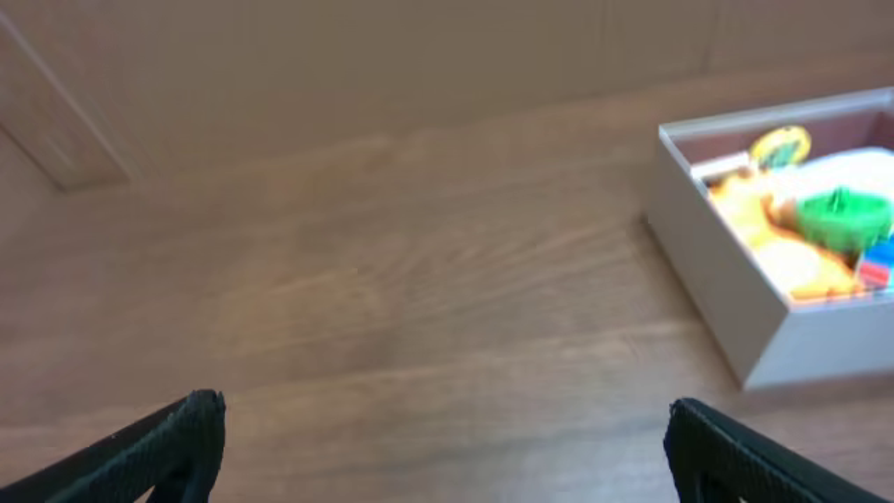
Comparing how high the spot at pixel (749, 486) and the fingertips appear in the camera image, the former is lower.
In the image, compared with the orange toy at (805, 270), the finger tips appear lower.
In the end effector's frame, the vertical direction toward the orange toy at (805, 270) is down.
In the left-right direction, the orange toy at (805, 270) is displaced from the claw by 0.229 m to the right.
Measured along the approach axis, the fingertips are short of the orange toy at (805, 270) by 0.184 m.
